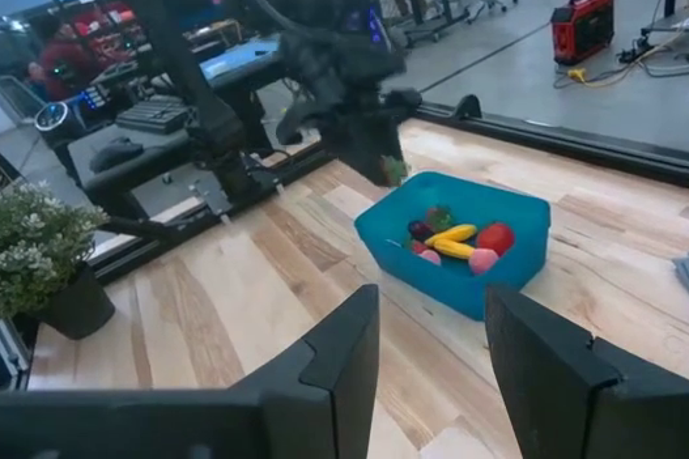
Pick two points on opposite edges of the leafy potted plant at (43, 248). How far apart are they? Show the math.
Physical size ≈ 16.9 cm
Edges: (43, 188), (43, 321)
Apparent size = 321 - 188 = 133 px
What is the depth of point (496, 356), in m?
0.096
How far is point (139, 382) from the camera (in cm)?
46.8
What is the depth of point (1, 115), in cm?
377.7
